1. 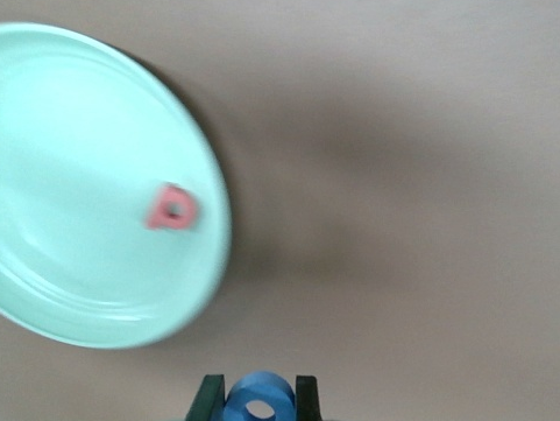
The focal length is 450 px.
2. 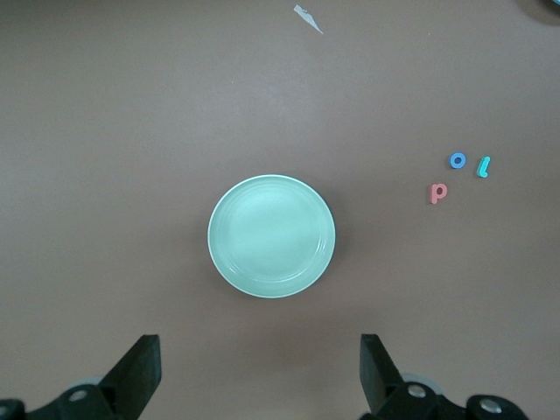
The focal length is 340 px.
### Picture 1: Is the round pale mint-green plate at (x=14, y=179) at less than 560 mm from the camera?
yes

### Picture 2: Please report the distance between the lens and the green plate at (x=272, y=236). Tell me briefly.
About 549 mm.

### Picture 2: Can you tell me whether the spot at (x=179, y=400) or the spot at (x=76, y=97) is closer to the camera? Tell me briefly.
The spot at (x=76, y=97), I think.

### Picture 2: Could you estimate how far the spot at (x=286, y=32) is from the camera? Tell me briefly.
497 mm, roughly.

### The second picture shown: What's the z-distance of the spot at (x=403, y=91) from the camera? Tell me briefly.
517 mm.

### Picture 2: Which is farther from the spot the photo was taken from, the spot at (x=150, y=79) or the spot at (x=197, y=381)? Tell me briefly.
Looks like the spot at (x=197, y=381).

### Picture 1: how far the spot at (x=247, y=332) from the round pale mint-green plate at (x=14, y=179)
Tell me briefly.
roughly 181 mm

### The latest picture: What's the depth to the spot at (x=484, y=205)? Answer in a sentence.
I'd estimate 556 mm.

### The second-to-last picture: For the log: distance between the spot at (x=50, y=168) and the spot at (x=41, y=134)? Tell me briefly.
Straight line: 21 mm.

